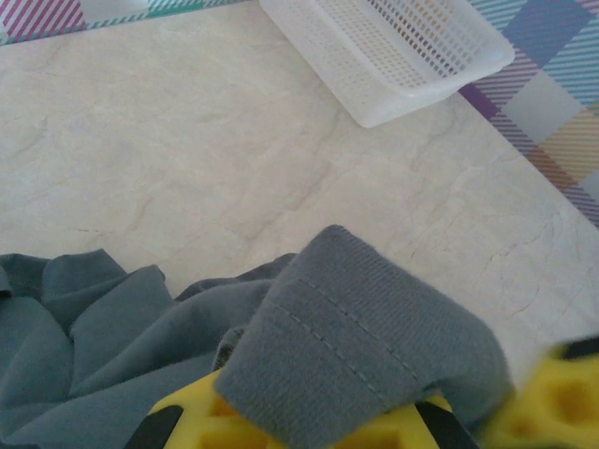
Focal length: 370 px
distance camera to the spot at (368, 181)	46.1 cm
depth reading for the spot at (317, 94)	51.1 cm
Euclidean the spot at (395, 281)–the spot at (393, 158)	45.7 cm
